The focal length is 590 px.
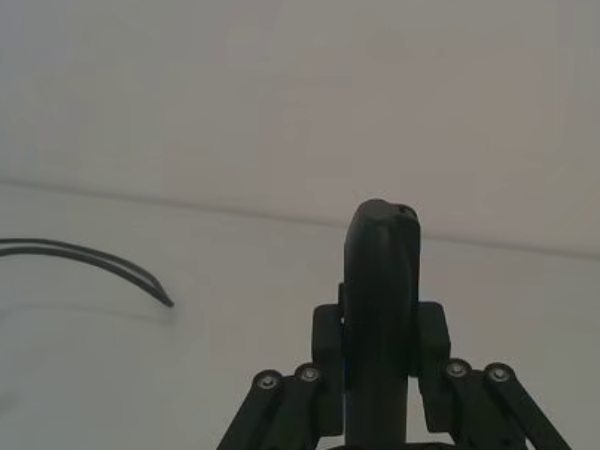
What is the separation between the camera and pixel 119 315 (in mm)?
430

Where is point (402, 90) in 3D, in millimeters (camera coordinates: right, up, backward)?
(83, 109, -465)

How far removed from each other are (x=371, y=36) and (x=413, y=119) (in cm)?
7.5

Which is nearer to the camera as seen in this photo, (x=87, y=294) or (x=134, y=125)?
(x=87, y=294)

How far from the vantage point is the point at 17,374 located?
1.247ft

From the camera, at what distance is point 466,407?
0.14 m

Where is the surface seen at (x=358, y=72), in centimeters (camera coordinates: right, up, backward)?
(4.7, 12.4, -47.1)

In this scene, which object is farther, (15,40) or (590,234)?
(15,40)

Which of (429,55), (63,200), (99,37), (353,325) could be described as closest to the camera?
(353,325)

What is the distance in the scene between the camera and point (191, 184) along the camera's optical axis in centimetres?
58.5

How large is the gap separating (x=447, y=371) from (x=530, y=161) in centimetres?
35.6

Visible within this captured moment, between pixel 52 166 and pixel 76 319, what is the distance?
0.27 meters

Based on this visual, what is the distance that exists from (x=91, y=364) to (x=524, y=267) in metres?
0.32

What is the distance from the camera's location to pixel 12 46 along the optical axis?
57.7 centimetres

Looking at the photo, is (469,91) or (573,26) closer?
(573,26)

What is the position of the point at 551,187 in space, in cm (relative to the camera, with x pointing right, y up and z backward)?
(20.5, 3.1, -46.1)

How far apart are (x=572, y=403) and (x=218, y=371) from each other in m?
0.21

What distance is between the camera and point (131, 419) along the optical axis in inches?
13.68

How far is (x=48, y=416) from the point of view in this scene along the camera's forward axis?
35.1 centimetres

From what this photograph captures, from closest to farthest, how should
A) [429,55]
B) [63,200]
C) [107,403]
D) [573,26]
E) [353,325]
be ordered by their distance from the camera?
[353,325] → [107,403] → [573,26] → [429,55] → [63,200]

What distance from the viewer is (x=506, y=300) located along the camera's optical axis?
416 millimetres

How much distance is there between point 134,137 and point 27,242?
0.448ft

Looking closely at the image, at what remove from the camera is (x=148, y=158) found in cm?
59.1
